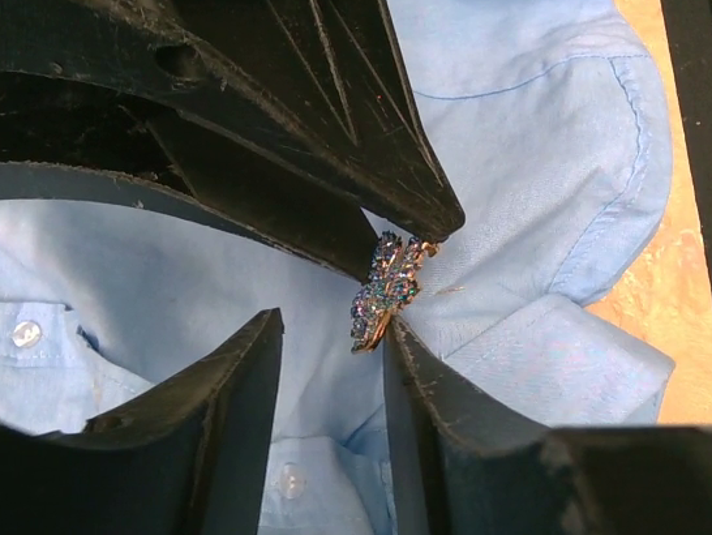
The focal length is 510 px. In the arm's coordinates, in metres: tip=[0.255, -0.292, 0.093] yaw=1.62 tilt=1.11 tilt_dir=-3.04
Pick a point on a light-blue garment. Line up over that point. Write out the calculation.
Light-blue garment: at (537, 85)
Where the gripper would land: (356, 341)
Error right in the image ≈ 0.086 m
Error up in the image ≈ 0.117 m
Image right, in the arm's axes = (cos(yaw), sin(yaw)) = (cos(1.62), sin(1.62)) = (-0.049, 0.999)
Image up, in the arm's axes = (-sin(yaw), cos(yaw)) = (-0.999, -0.049)
Move = error right * image right + error up * image up = 0.086 * (-0.049, 0.999) + 0.117 * (-0.999, -0.049) = (-0.121, 0.080) m
Target = tip + move = (0.255, -0.292) + (-0.121, 0.080) = (0.134, -0.212) m
Length of the move = sqrt((-0.121)^2 + 0.080^2) = 0.145 m
Lined up already (within 0.02 m)? 0.145 >= 0.02, so no
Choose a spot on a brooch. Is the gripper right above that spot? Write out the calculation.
Brooch: at (393, 287)
Where the gripper would land: (356, 341)
Error right in the image ≈ 0.018 m
Error up in the image ≈ 0.009 m
Image right, in the arm's axes = (cos(yaw), sin(yaw)) = (cos(1.62), sin(1.62)) = (-0.049, 0.999)
Image up, in the arm's axes = (-sin(yaw), cos(yaw)) = (-0.999, -0.049)
Move = error right * image right + error up * image up = 0.018 * (-0.049, 0.999) + 0.009 * (-0.999, -0.049) = (-0.010, 0.018) m
Target = tip + move = (0.255, -0.292) + (-0.010, 0.018) = (0.245, -0.274) m
Length of the move = sqrt((-0.010)^2 + 0.018^2) = 0.021 m
Lined up (within 0.02 m)? 0.021 >= 0.02, so no
